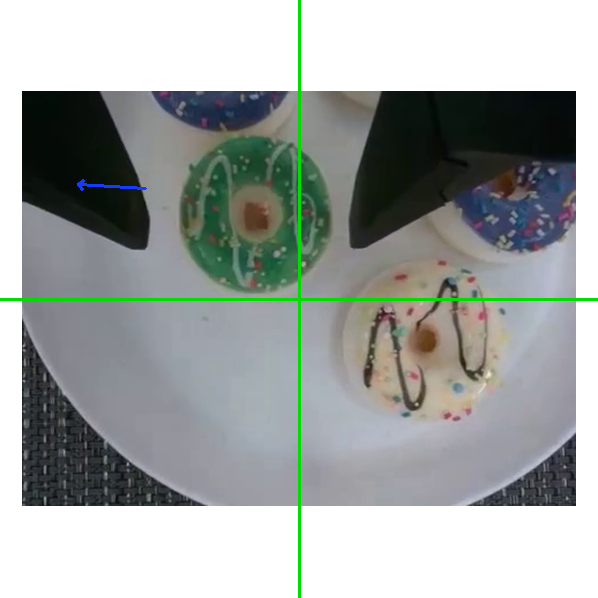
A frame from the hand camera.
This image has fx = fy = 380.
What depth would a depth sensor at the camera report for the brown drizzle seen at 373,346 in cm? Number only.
10.9
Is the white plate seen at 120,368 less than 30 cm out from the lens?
Yes
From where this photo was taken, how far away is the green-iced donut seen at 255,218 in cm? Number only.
10.9
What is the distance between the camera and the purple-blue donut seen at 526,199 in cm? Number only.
11.5
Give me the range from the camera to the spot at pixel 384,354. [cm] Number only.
10.9
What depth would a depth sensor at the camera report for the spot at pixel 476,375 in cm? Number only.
11.2
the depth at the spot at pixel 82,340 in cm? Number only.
11.0
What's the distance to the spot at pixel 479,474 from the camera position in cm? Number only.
11.2
